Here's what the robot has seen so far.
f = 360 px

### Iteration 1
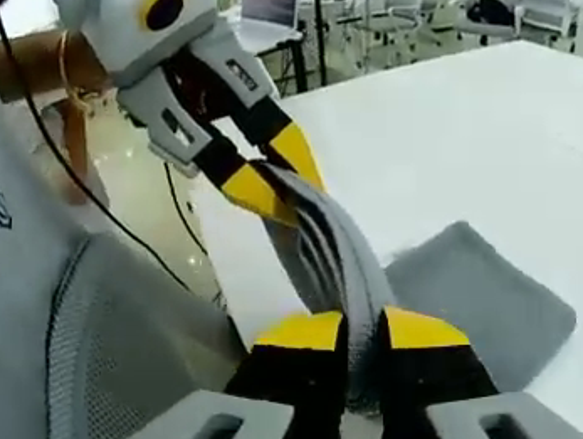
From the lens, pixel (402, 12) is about 2865 mm away.

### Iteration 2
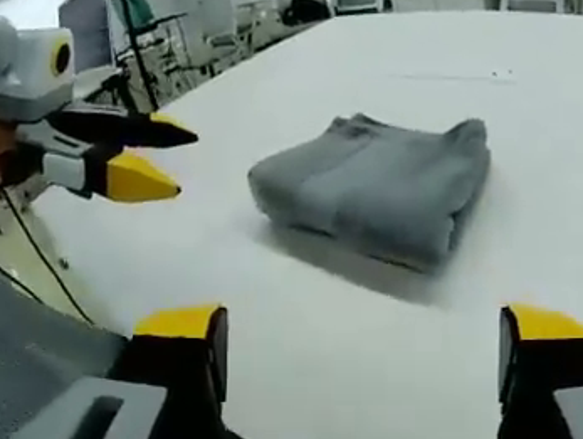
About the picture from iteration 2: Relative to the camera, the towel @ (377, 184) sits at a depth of 280 mm.
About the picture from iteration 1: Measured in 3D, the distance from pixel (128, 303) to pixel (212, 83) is 186 mm.
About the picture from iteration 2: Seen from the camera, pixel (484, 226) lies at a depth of 272 mm.
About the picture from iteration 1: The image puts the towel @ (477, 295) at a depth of 324 mm.
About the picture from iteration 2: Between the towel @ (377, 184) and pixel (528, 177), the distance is 162 mm.
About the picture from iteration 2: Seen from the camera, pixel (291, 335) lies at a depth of 256 mm.
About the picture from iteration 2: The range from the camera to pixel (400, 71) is 587 mm.
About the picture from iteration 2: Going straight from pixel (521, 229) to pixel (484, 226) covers 33 mm.
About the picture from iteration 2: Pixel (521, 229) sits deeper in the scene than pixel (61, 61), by 38 mm.
